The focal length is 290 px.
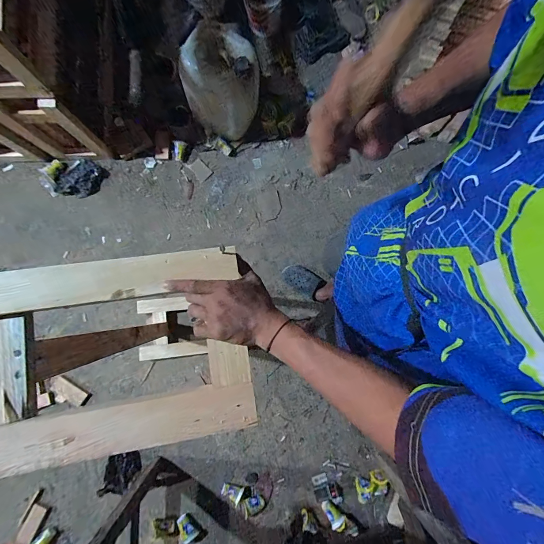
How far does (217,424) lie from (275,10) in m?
1.822

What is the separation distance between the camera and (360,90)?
0.218 m

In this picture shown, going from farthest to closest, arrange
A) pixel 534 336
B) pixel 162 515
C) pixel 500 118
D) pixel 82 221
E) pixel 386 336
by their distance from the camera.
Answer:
1. pixel 82 221
2. pixel 162 515
3. pixel 386 336
4. pixel 500 118
5. pixel 534 336

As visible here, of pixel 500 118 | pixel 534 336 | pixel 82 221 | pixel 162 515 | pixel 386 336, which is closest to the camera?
pixel 534 336

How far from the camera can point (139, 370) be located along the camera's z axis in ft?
4.432

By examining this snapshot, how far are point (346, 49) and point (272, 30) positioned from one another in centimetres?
41.8

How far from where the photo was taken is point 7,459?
1.203ft

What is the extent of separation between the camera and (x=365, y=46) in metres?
1.561

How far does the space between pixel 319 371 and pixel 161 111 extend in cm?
145.1

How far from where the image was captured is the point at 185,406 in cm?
40.5

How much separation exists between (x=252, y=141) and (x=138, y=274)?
1316 millimetres

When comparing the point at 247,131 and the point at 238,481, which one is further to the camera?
the point at 247,131

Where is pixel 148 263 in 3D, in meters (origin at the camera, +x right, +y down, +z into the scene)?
(-0.180, -0.013, 0.422)

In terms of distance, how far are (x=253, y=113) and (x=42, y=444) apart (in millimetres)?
1453

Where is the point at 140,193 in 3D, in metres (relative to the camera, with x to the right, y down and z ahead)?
(-0.662, -0.397, 1.458)

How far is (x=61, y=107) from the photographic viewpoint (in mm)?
1081

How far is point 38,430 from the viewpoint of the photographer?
381 millimetres

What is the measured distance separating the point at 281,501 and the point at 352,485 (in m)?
0.330

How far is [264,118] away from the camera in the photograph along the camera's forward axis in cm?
151.3

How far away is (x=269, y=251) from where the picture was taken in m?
1.472

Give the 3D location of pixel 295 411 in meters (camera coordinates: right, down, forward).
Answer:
(0.110, 0.662, 1.369)

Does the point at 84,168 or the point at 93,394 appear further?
the point at 84,168

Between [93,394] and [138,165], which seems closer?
[93,394]
